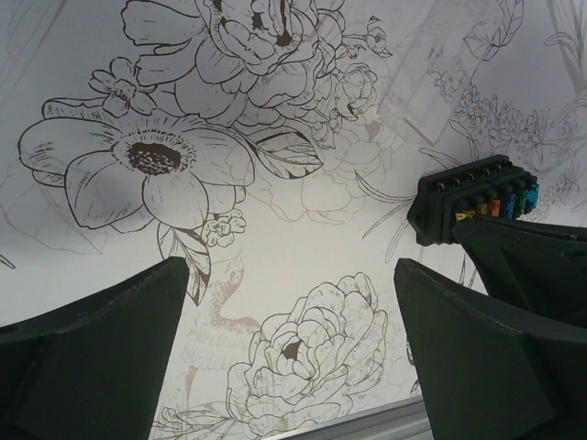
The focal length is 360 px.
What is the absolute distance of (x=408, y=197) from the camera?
255 mm

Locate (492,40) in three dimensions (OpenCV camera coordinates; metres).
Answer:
(0.140, -0.127, 0.250)

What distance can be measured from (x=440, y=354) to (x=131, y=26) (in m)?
0.167

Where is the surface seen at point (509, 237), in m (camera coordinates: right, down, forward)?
(0.122, 0.009, 0.202)

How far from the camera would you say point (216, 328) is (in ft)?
0.687

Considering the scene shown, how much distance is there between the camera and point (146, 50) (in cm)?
15.1

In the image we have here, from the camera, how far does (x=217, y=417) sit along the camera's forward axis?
0.229 m

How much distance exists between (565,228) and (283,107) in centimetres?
16.5

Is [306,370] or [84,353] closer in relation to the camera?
[84,353]

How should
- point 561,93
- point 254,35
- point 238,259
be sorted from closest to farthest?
point 254,35
point 238,259
point 561,93

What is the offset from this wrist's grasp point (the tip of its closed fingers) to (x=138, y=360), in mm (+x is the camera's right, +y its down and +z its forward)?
(-39, 23, -46)

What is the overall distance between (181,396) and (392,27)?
24.9 cm

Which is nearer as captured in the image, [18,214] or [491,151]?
[18,214]

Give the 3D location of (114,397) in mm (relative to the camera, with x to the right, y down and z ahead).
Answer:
(-46, 45, 91)

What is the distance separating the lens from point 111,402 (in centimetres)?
8.9

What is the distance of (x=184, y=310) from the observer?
0.641ft

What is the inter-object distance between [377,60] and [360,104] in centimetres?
2.7

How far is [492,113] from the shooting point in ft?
0.896

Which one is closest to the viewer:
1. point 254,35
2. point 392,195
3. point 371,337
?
point 254,35

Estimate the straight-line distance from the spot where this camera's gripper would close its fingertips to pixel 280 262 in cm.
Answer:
6.8

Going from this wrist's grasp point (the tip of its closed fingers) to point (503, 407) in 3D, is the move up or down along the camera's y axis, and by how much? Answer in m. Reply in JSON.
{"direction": "down", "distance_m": 0.021}

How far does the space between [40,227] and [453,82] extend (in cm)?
25.5

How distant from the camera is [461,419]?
0.301 feet

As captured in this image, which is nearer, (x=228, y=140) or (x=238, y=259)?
(x=228, y=140)

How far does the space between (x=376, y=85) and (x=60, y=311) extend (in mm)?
194

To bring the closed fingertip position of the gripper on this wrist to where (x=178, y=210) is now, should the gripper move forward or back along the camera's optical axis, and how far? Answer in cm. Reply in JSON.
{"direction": "forward", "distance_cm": 2.8}

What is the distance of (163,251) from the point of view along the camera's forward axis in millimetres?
180
